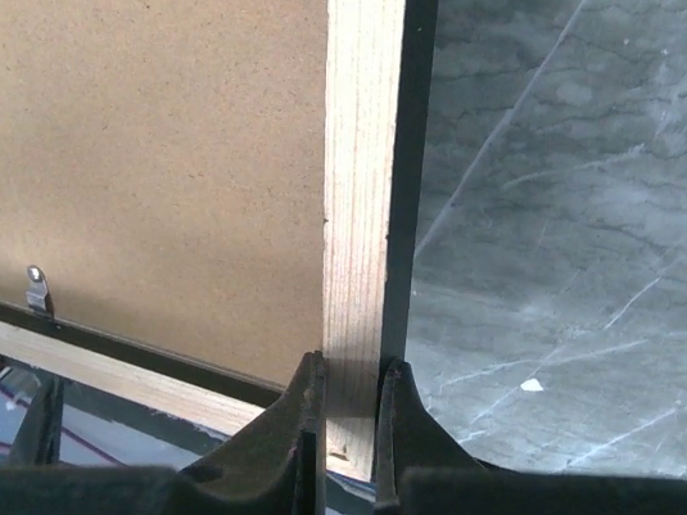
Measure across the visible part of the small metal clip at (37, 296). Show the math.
True size ≈ 1.7 cm
Edge pixels: (29, 267), (43, 315)
Size in the image = √((43 − 29)² + (315 − 267)²) = 50 px
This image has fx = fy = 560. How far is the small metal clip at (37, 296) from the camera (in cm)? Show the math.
Distance from the camera = focal length × true size / size in the image = 560 × 1.7 / 50 = 19.0 cm
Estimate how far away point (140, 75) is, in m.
0.139
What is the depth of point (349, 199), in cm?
10.9
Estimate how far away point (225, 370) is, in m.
0.171
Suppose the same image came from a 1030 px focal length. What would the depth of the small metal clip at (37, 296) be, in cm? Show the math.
Distance from the camera = focal length × true size / size in the image = 1030 × 1.7 / 50 = 35.0 cm
